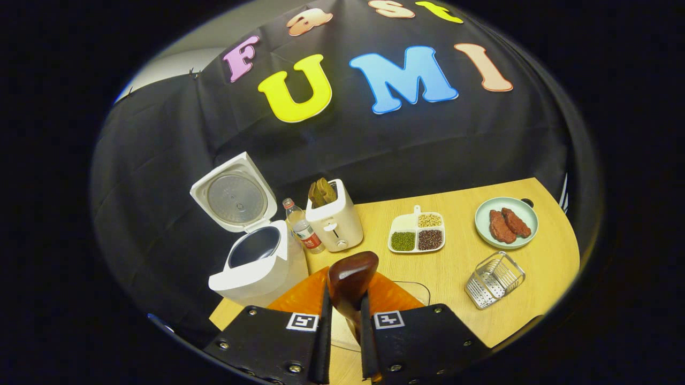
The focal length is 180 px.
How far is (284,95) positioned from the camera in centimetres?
57.2

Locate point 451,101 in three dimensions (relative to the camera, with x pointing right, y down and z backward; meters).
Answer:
(0.394, -0.389, -0.446)

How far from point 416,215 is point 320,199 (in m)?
0.303

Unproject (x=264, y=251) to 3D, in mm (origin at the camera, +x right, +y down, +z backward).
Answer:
(-259, 208, -496)

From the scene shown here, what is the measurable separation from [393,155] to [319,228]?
1.374 ft

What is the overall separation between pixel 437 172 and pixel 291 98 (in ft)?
2.251

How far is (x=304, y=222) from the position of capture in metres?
0.489

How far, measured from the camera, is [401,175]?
66.8cm

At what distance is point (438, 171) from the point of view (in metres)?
0.608

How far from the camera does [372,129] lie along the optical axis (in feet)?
1.977

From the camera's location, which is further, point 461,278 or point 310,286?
point 461,278

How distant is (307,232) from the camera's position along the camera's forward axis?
1.634 feet

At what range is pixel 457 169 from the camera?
0.572 metres

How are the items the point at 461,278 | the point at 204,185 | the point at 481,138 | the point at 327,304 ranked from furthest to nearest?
the point at 481,138 → the point at 204,185 → the point at 461,278 → the point at 327,304

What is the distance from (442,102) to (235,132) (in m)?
0.956

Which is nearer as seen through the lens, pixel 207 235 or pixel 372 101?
pixel 372 101

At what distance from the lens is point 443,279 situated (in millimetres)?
294

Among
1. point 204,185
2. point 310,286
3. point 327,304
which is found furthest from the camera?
point 204,185

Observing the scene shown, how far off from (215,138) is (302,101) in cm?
61.0

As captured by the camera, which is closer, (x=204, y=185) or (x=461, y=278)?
(x=461, y=278)

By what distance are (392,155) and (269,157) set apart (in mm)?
561

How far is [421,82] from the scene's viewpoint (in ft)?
1.459

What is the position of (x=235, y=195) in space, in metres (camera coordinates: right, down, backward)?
(-0.326, 0.001, -0.448)
